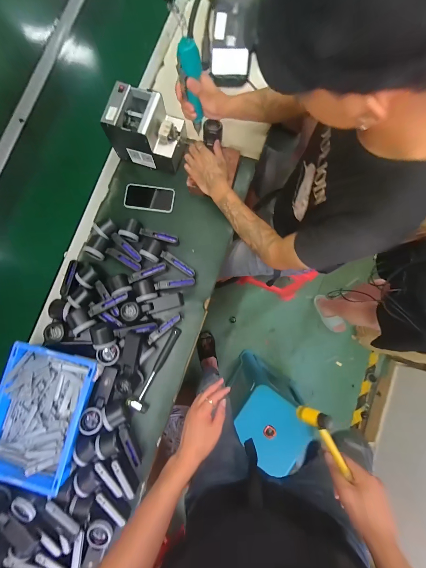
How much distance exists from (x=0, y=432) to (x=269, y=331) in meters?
1.196

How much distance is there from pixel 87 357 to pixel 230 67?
2.167ft

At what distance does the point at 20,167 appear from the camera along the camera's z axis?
82.6 centimetres

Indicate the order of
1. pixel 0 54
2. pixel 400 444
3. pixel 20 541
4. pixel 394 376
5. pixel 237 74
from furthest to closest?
pixel 394 376, pixel 400 444, pixel 0 54, pixel 20 541, pixel 237 74

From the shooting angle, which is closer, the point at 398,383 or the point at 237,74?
the point at 237,74

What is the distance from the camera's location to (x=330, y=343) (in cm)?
136.7

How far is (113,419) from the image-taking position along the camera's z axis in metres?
0.596

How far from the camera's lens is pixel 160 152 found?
0.649 metres

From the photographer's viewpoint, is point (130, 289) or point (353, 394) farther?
point (353, 394)

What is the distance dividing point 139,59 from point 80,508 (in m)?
1.708

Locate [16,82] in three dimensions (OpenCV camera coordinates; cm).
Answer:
(-81.4, -83.8, 98.9)

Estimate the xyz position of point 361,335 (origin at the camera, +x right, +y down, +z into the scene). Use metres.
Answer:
(0.820, 0.285, 1.315)

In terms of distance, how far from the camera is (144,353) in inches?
24.33

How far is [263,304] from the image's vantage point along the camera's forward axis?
141.6 cm

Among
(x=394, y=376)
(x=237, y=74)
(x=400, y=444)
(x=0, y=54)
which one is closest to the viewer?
(x=237, y=74)

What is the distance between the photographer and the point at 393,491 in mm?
1091

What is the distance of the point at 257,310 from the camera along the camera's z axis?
1.416 m

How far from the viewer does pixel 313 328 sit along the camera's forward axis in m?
1.391

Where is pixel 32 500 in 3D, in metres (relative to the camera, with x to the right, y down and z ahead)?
(-0.407, 0.490, 0.538)

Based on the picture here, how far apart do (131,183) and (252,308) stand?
0.959 metres

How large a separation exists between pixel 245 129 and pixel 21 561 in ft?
4.111

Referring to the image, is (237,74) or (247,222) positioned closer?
(237,74)

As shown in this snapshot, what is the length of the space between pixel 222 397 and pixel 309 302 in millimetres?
1042
